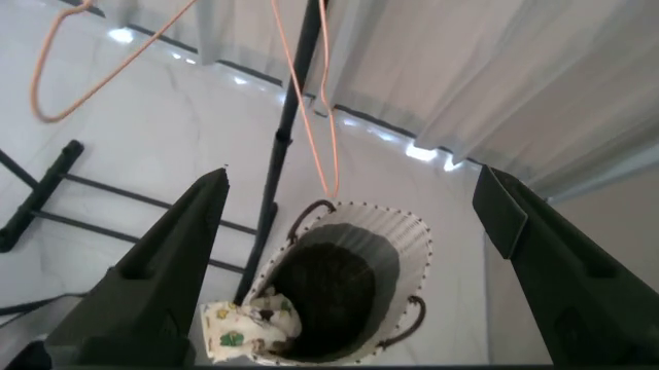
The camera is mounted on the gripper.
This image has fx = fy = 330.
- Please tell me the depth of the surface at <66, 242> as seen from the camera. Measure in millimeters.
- 1037 millimeters
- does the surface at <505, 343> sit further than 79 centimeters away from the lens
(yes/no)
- yes
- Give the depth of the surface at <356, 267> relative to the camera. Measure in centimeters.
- 112.2 centimeters
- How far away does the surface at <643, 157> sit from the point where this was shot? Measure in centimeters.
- 108.0 centimeters
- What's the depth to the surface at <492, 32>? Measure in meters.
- 1.080 meters
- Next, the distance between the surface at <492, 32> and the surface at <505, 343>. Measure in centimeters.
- 108.4 centimeters
